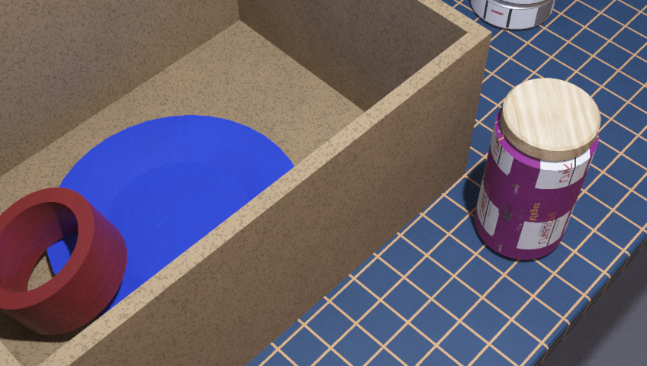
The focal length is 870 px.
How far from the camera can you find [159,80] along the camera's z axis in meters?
0.834

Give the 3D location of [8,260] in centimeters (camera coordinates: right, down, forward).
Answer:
(-24.5, 6.0, 67.3)

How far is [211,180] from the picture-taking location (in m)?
0.756

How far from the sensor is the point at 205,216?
0.733 meters

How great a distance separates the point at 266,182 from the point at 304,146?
0.190 ft

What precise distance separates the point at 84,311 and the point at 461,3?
496mm

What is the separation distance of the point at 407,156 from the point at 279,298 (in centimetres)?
14.2

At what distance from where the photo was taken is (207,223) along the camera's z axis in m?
0.730

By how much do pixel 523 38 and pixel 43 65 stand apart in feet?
1.503

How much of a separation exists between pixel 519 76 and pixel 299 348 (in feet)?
1.153

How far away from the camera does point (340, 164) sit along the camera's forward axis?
576mm

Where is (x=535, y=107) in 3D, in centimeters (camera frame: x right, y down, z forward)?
(15.1, -5.4, 61.6)

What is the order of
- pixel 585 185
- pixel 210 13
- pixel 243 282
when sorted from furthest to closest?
pixel 210 13 > pixel 585 185 > pixel 243 282

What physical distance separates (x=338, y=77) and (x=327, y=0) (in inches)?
3.42

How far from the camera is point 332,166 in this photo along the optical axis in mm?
569

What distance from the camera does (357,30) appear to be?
28.90 inches

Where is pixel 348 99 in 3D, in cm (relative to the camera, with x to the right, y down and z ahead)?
(2.3, -7.9, 81.5)

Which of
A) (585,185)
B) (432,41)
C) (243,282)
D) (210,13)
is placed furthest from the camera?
(210,13)

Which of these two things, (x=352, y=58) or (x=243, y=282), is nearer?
(x=243, y=282)

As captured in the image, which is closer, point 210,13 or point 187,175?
point 187,175

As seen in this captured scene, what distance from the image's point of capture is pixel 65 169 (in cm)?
77.1

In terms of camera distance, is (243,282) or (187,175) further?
(187,175)

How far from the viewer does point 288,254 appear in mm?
599
